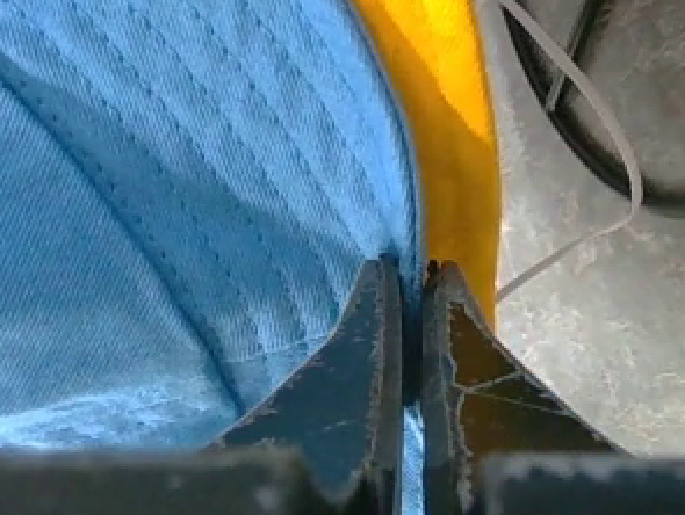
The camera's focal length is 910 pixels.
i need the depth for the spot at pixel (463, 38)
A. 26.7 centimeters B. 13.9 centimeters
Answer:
B
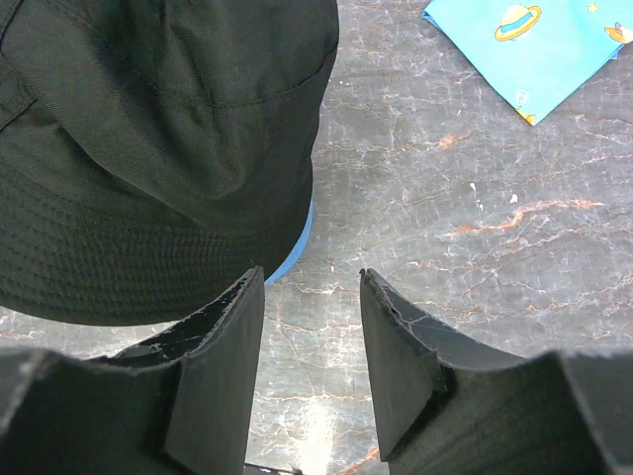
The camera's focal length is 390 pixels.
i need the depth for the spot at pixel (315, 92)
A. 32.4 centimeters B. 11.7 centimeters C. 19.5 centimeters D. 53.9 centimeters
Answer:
C
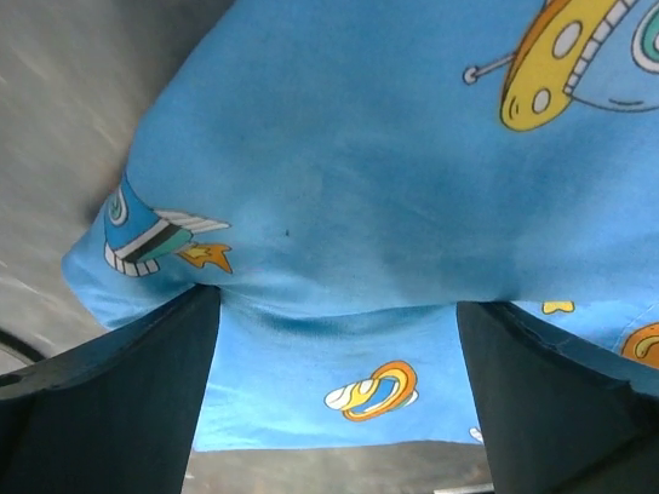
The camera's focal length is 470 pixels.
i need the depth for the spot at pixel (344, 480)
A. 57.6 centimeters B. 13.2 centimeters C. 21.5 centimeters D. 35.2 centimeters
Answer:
D
